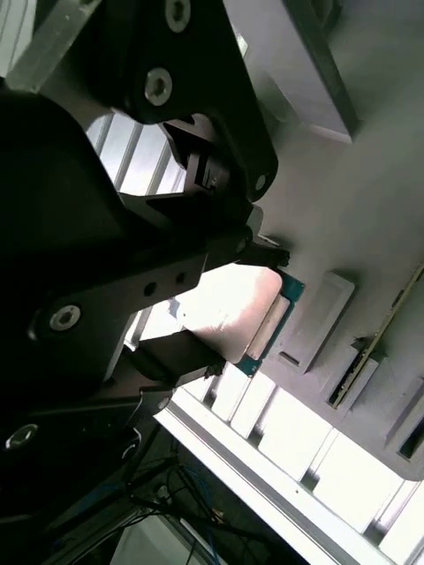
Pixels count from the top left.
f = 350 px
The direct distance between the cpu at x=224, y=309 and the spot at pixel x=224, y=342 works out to 1.4 centimetres.
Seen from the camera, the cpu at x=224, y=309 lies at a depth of 14.6 centimetres.
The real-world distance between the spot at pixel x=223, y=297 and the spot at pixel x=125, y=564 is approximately 149.5 centimetres.
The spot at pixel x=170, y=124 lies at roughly 9.5 centimetres from the camera.
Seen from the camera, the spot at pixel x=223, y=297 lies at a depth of 14.6 centimetres.
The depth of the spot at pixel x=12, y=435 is 6.3 centimetres.
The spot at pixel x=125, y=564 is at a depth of 121.9 centimetres.
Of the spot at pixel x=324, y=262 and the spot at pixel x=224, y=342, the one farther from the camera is the spot at pixel x=324, y=262.
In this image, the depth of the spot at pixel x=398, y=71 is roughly 18.2 centimetres.
